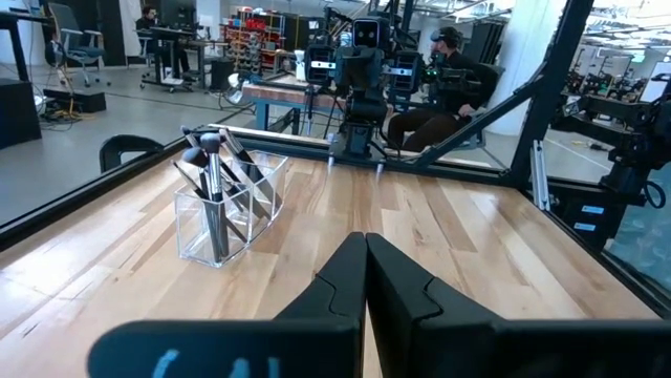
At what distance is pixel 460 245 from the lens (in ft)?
1.595

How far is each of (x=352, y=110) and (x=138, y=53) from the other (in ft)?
16.955

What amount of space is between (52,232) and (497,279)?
1.735 ft

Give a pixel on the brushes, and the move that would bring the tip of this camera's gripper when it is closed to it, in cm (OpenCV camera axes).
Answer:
[210,167], offset (-15.4, -4.7, 27.4)

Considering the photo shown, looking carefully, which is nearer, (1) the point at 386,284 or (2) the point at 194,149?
(1) the point at 386,284

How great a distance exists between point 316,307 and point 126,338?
0.033m

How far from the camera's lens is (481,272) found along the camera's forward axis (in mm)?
429

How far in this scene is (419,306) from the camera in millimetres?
62

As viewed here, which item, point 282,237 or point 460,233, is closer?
point 282,237

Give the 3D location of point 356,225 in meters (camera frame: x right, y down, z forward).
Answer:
(0.028, 0.049, 0.504)

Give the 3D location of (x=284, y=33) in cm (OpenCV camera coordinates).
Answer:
(-69.9, -209.1, 444.9)

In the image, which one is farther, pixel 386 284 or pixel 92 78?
pixel 92 78

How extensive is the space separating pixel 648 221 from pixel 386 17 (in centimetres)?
244.7

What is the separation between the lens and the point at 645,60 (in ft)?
11.712

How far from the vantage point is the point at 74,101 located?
343.6 cm

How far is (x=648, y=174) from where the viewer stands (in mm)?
728

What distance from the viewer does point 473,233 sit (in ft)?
1.729

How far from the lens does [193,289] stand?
13.17 inches
